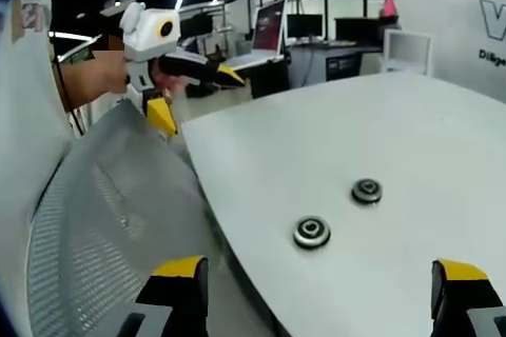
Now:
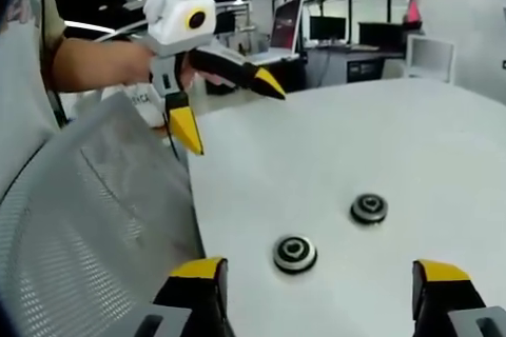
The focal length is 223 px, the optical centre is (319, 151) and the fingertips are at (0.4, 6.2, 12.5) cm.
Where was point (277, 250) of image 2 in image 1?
[297, 229]
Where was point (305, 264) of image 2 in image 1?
[321, 240]
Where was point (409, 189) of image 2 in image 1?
[400, 174]
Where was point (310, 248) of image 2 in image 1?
[324, 227]
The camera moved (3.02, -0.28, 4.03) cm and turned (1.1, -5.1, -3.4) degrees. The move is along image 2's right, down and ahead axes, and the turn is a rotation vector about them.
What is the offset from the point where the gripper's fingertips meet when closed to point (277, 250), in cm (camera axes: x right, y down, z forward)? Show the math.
In image 1: (297, 229)
Lens distortion: small
Corrected for the turn = (297, 229) rotated by (-1.1, 5.1, 3.4) degrees = (312, 233)
Shift in x = 312 - 277 = 35 px
Pixels from centre = 312 - 319 = -7 px
Depth = (focal length * move right - pixels from centre * move ahead) / shift = (223 * 3.02 - (-7) * 4.03) / 35 = (673.46 - (-28.21)) / 35 = 701.67 / 35 = 20.0 cm
Right of the camera ≈ -4.1 cm
Down from the camera ≈ 9.6 cm
From the fingertips = (right, down, depth) - fingertips = (-4.1, 9.6, 20.0) - (0.4, 6.2, 12.5) = (-4.5, 3.4, 7.5) cm
Would closing now pinch that exact spot? no
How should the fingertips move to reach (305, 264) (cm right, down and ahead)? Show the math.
In image 1: (321, 240)
Lens distortion: significant, but it mostly cancels in the depth
Corrected for the turn = (321, 240) rotated by (-1.1, 5.1, 3.4) degrees = (336, 246)
Shift in x = 336 - 305 = 31 px
Pixels from centre = 336 - 319 = 17 px
Depth = (focal length * move right - pixels from centre * move ahead) / shift = (223 * 3.02 - 17 * 4.03) / 31 = (673.46 - 68.51) / 31 = 604.95 / 31 = 19.5 cm
Right of the camera ≈ -1.4 cm
Down from the camera ≈ 10.9 cm
From the fingertips = (right, down, depth) - fingertips = (-1.4, 10.9, 19.5) - (0.4, 6.2, 12.5) = (-1.8, 4.7, 7.0) cm
Would closing now pinch that exact spot? no
